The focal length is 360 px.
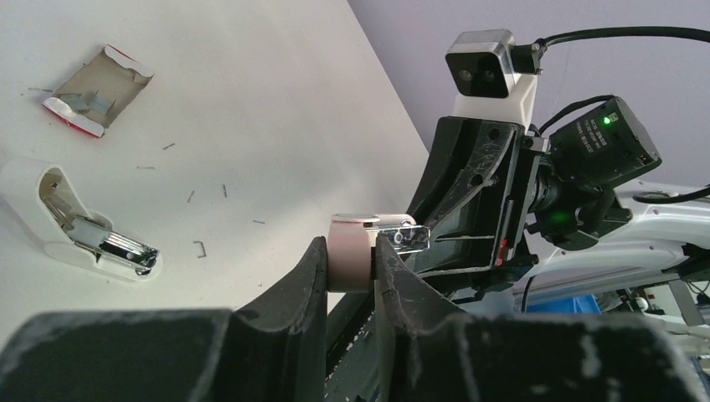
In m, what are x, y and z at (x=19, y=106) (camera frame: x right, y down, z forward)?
(-0.217, -0.062, 0.229)

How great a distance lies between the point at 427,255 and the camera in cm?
22.1

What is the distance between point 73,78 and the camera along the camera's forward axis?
0.25 metres

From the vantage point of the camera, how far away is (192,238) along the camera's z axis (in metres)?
0.29

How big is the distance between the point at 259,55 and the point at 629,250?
0.51m

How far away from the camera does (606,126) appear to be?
0.26 m

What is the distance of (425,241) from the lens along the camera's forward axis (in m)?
0.22

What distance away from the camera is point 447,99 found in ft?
2.44

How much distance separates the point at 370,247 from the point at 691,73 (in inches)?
28.27

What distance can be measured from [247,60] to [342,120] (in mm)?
162

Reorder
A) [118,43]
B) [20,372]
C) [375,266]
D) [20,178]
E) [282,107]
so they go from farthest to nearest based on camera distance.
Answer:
[282,107]
[118,43]
[20,178]
[375,266]
[20,372]

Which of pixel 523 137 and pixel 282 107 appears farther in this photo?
pixel 282 107

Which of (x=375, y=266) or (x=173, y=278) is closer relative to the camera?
(x=375, y=266)

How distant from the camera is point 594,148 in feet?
0.86

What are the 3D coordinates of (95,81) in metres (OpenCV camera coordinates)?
(-0.194, -0.090, 0.263)

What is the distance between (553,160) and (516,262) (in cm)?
18.7

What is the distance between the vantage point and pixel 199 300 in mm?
274

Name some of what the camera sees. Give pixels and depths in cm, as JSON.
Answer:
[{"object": "torn box", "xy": [95, 91], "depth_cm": 26.1}]
